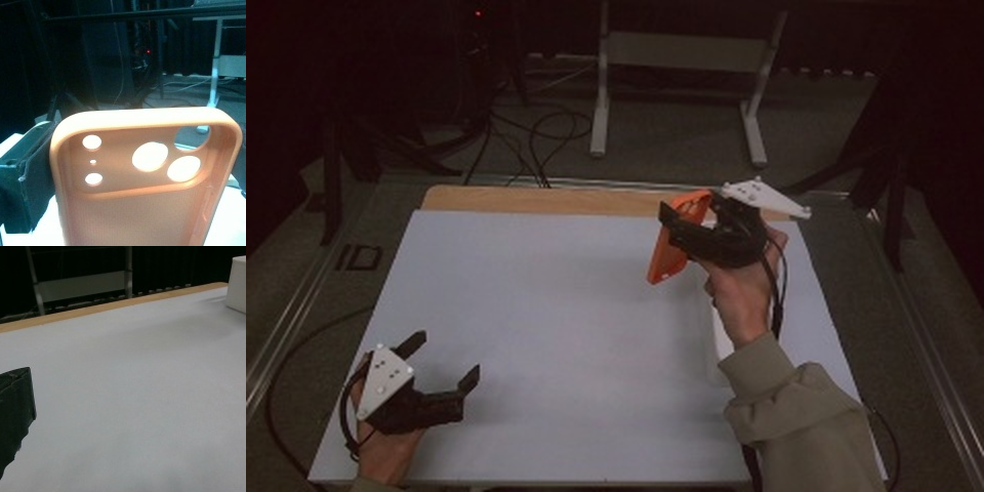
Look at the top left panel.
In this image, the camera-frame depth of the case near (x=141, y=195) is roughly 93 mm.
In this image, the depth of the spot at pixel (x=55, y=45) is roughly 1452 mm.
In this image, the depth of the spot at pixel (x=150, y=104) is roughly 1874 mm.
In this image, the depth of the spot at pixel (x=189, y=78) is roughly 2138 mm.
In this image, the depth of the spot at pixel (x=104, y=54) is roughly 1491 mm.
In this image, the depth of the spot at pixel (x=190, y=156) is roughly 90 mm.
